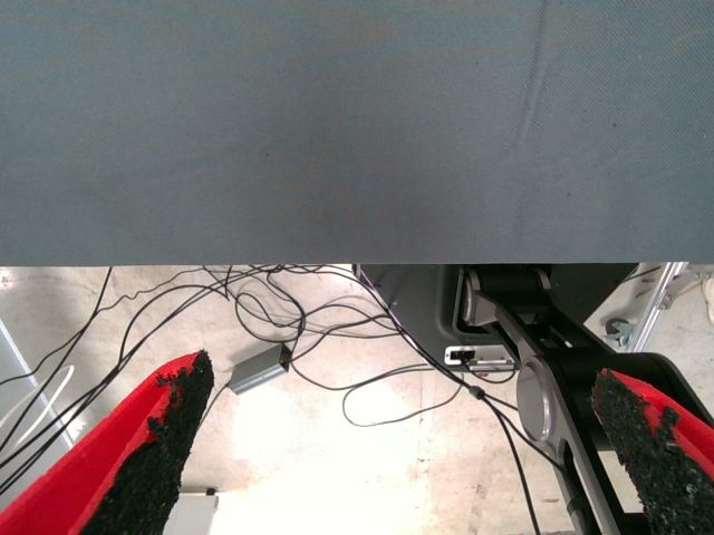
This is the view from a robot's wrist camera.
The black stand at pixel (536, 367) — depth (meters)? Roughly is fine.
0.57 meters

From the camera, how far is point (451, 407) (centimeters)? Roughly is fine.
166 centimeters

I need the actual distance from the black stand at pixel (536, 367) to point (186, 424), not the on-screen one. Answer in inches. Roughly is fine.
22 inches

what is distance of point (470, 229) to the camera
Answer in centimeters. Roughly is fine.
24 centimeters

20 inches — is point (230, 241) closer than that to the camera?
Yep

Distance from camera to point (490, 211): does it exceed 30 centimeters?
Nope

